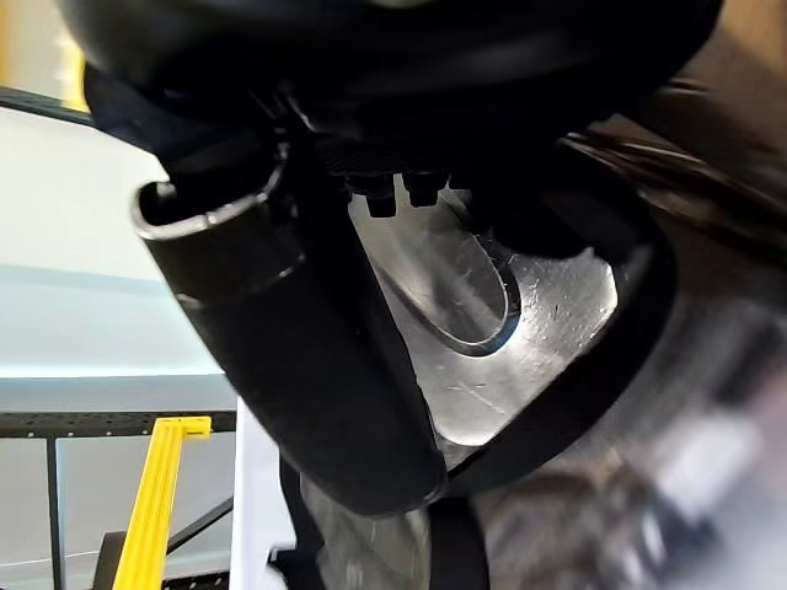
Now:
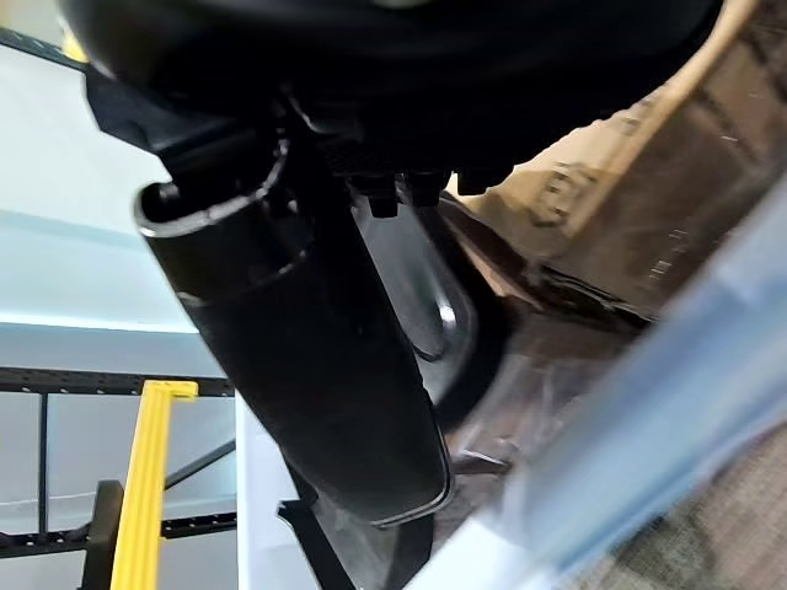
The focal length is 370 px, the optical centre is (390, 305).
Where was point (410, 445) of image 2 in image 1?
on the gripper
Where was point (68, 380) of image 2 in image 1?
[75, 422]
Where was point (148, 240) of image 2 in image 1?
on the gripper
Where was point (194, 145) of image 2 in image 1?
on the gripper
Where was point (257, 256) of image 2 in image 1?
on the gripper
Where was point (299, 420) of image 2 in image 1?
on the gripper
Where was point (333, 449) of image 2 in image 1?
on the gripper
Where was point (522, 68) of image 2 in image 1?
on the gripper
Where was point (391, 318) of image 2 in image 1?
on the gripper
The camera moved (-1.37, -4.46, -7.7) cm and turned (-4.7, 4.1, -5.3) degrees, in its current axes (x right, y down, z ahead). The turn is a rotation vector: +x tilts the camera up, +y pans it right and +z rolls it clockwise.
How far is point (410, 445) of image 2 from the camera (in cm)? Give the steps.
In image 1: it moves with the camera, so can't triangulate
Depth by eye: about 8.4 cm
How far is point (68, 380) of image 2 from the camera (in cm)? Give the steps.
In image 1: (75, 422)
Lens distortion: small
With the camera's turn undone = (75, 422) rotated by (4.7, -4.1, 5.3) degrees = (25, 364)
Disparity in x = 25 - 68 = -43 px
Pixels from centre = 25 - 390 = -365 px
Depth = (focal length * move right - pixels from centre * move ahead) / disparity = (370 * (-1.37) - (-365) * (-7.7)) / (-43) = (-506.9 - 2810.5) / (-43) = -3317.4 / (-43) = 77.1 cm
